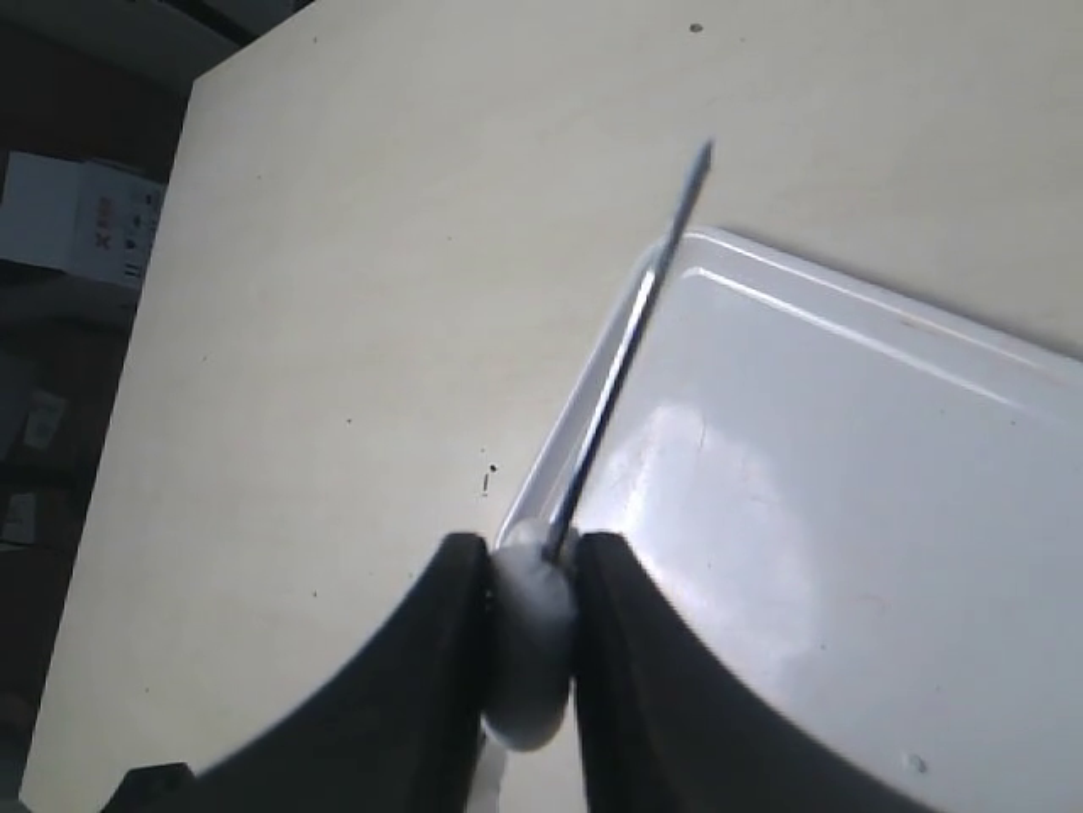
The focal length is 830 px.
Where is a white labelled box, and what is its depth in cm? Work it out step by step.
Location: (76, 222)
Edges: (65, 272), (91, 160)
Size in pixels = √((91 − 65)² + (272 − 160)²) = 115 px
Physical size ≈ 19.6 cm
Depth = focal length × physical size ÷ size in pixels = 830 × 19.6 ÷ 115 = 141.5 cm
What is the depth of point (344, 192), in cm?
60.1
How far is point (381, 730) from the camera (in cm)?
6.9
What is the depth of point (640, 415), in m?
0.360
